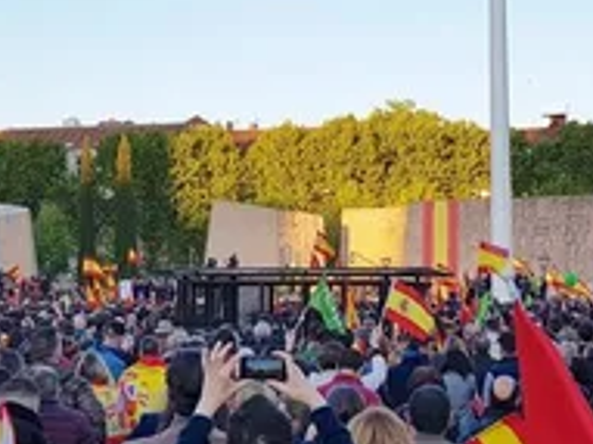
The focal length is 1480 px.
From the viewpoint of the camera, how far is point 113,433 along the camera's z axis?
1073cm

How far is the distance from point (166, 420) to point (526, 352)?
5.31 meters

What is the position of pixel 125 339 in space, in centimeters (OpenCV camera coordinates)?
(-206, 142, 1775)

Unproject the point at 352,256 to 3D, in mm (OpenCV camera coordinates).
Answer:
(2474, 1524, 65796)

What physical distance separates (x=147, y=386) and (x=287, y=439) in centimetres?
667

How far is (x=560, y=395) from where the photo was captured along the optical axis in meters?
3.23

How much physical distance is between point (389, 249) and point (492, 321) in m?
42.4

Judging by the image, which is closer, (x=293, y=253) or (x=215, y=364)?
(x=215, y=364)

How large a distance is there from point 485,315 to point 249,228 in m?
45.8

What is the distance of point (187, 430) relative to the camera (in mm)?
4789

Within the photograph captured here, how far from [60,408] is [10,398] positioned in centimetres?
95

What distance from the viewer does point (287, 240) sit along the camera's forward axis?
2840 inches

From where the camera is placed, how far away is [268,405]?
4487mm

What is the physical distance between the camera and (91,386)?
1097 cm

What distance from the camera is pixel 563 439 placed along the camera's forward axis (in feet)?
10.6

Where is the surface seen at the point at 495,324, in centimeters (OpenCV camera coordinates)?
(275, 142, 2056)

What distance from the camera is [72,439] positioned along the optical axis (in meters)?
7.81

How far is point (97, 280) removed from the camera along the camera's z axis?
49.2 m

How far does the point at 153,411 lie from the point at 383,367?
11.6ft
